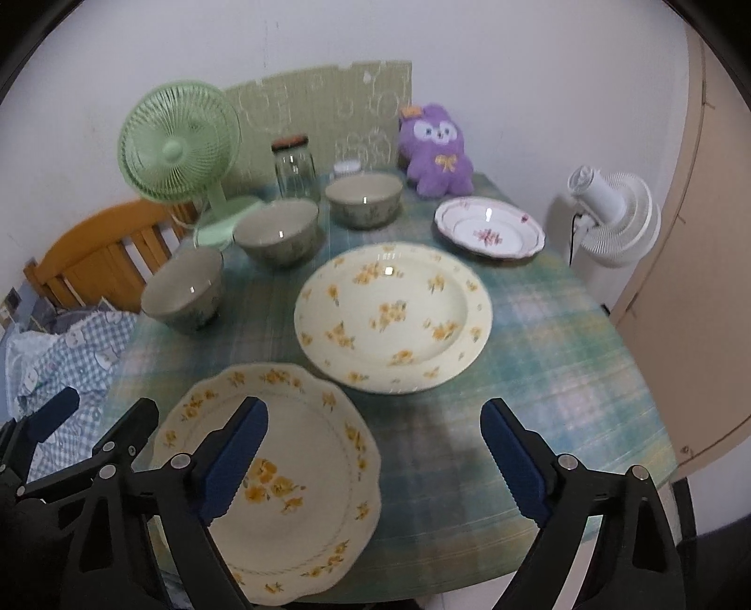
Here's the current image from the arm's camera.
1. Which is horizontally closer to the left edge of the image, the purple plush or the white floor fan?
The purple plush
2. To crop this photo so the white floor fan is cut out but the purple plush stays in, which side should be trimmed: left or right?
Right
